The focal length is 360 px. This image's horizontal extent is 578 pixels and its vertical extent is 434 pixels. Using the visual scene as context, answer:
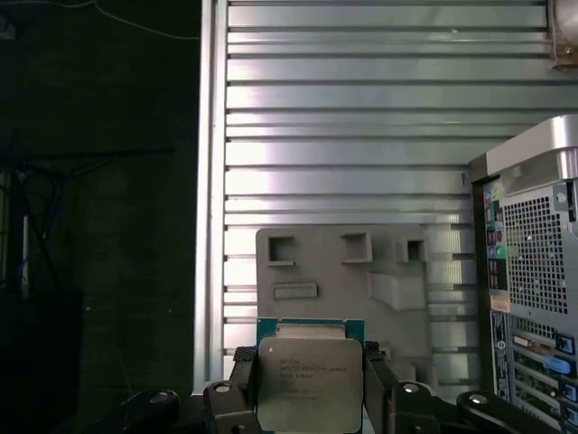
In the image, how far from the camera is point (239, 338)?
1.498ft

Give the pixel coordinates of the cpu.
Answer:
(302, 384)

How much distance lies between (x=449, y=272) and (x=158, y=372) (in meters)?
1.134

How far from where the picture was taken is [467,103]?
0.489 metres

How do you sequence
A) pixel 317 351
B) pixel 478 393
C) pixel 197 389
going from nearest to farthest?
pixel 478 393 → pixel 317 351 → pixel 197 389

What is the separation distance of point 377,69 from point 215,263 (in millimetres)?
346

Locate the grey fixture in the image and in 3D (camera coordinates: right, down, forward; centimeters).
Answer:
[348, 281], at (7.8, 7.8, 45.9)

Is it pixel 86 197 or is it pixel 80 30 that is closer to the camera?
pixel 86 197

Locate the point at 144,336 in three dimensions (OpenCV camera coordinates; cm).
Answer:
(-51.1, 41.4, 127.4)

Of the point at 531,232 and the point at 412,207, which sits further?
the point at 412,207

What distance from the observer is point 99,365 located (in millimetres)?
1263

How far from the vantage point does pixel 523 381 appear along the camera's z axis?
409 mm

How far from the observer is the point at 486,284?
446mm

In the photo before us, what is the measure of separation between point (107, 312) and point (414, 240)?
3.983 feet

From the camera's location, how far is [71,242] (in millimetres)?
1315

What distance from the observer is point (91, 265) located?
4.287 feet

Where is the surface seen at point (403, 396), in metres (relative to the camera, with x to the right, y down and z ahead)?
(0.035, 0.053, 0.107)

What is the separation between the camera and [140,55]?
1.402 metres

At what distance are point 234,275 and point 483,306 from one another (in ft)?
1.043
